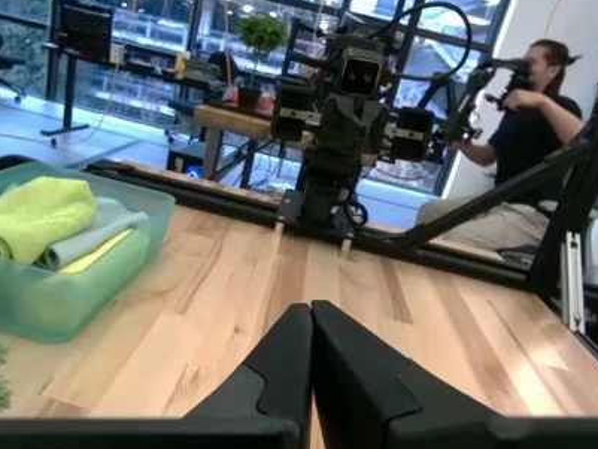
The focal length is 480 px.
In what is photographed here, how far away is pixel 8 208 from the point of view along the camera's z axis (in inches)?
16.52

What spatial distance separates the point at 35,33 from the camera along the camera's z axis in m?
3.994

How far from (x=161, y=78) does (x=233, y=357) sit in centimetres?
357.8

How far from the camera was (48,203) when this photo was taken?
0.441m

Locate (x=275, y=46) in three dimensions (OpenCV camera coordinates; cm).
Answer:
(-10.7, -75.9, 209.0)

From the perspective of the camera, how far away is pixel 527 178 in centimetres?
72.4

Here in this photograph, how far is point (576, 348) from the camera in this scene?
2.013 feet

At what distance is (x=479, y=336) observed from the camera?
57.9 centimetres

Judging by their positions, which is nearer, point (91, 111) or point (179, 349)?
point (179, 349)

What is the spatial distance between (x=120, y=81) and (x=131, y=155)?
3.107 ft

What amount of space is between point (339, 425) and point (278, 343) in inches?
0.66

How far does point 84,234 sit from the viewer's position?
45.1 cm

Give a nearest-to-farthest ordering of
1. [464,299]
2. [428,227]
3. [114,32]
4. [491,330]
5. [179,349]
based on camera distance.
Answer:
1. [179,349]
2. [491,330]
3. [464,299]
4. [428,227]
5. [114,32]

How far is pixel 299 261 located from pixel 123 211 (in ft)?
0.792

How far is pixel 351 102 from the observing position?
0.558 m

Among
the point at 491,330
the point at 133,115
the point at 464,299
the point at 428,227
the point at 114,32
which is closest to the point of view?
the point at 491,330

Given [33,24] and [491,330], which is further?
[33,24]

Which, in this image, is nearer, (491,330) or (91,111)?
(491,330)

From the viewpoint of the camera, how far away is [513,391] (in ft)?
1.569

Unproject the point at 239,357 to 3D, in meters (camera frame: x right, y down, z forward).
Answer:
(-0.053, 0.117, 0.417)

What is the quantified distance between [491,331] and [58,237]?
49.5 centimetres

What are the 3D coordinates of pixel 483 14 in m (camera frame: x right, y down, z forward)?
(1.510, -1.727, 4.136)

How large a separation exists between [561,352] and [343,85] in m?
0.412
